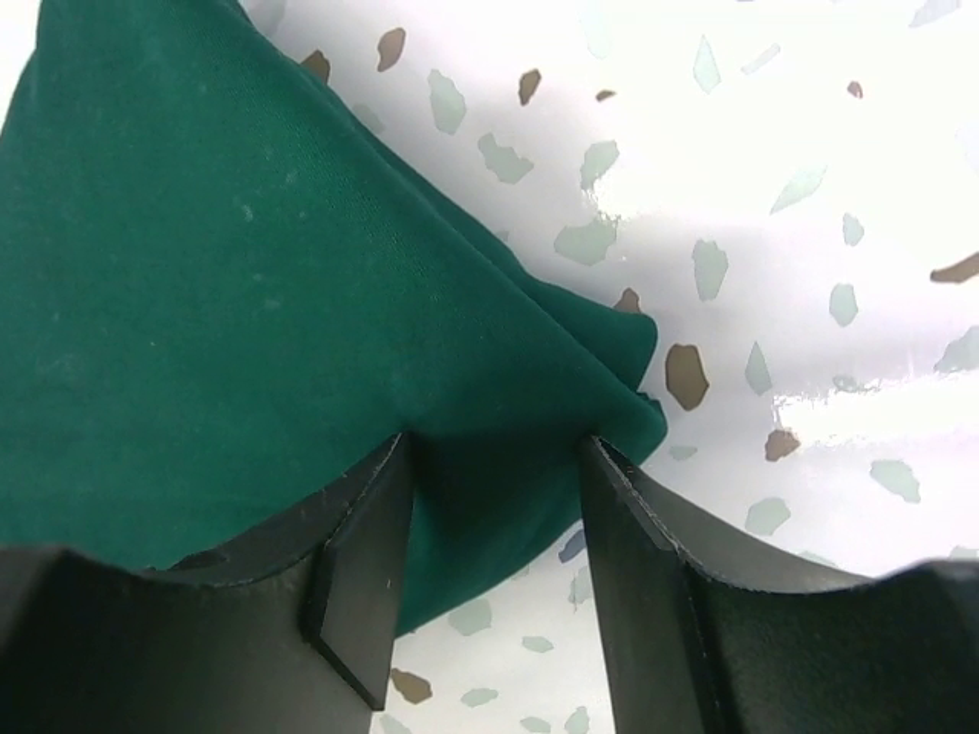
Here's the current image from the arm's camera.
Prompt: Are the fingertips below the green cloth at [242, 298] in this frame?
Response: yes

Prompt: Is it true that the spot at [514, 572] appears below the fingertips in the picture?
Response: yes

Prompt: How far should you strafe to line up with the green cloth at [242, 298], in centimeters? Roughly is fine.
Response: left: 7

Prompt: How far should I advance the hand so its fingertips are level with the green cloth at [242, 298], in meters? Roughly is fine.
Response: 0.04

